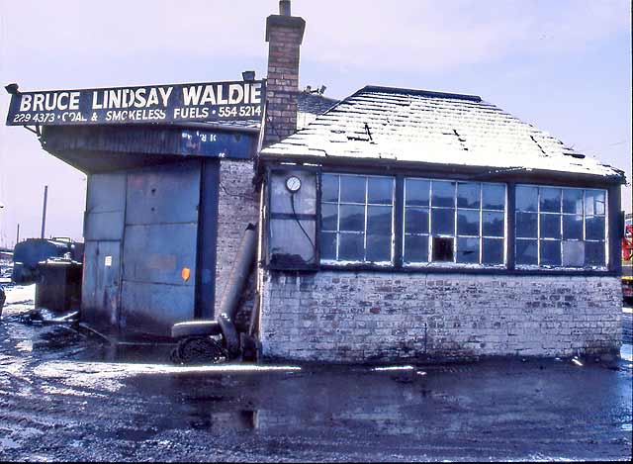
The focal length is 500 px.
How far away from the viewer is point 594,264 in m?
10.4

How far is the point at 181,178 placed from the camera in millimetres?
13352

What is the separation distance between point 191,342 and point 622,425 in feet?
22.5

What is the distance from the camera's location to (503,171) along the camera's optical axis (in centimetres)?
973

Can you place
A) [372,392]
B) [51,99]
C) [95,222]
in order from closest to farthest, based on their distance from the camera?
[372,392] → [51,99] → [95,222]

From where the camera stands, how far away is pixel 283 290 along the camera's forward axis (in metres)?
9.09

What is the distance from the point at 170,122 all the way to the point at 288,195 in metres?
4.80

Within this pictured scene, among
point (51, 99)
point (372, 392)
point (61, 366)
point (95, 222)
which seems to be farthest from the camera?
point (95, 222)

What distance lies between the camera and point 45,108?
13133mm

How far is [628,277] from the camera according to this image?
2312cm

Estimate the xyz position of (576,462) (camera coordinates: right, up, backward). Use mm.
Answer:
(2551, -2264, -4891)

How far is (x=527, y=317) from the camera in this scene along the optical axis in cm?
991

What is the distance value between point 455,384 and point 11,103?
13069 millimetres

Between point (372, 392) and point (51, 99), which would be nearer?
point (372, 392)

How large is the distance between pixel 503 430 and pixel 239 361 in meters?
5.02

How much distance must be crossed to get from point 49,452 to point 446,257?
736cm

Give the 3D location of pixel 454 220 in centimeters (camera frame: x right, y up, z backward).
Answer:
(277, 24, -999)

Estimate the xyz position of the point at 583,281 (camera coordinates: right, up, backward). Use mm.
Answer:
(5477, -1016, -10227)

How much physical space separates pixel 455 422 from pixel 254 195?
834 centimetres

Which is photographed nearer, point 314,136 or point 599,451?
point 599,451

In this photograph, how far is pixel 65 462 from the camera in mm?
4715

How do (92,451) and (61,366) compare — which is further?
(61,366)

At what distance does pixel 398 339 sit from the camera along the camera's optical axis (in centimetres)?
938
